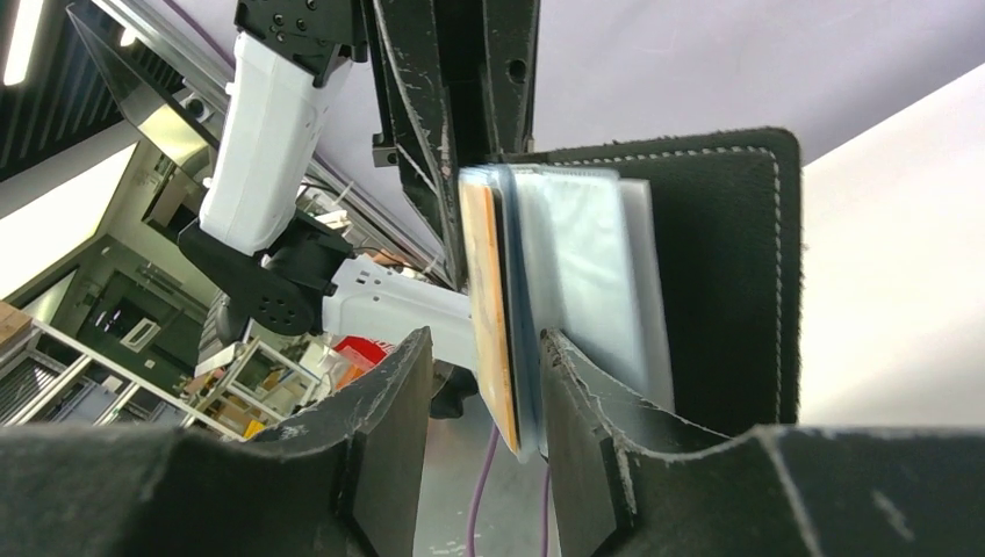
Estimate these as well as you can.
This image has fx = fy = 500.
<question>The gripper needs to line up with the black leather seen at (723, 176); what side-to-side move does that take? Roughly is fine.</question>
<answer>About 5cm to the right.</answer>
